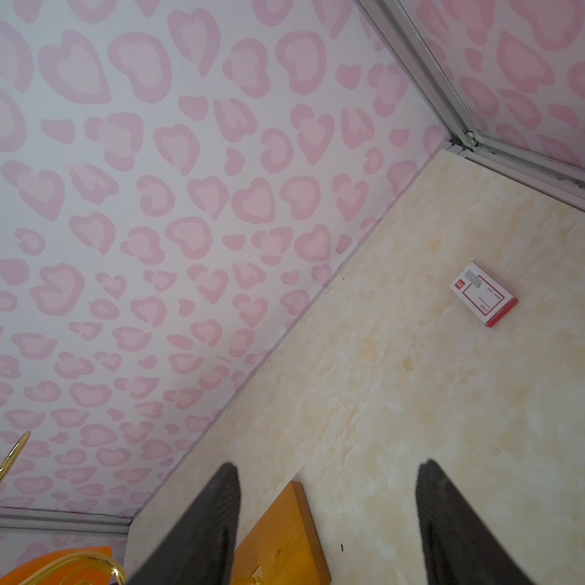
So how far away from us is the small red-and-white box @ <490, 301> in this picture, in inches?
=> 14.1 inches or so.
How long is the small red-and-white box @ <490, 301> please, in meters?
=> It measures roughly 0.069 meters.
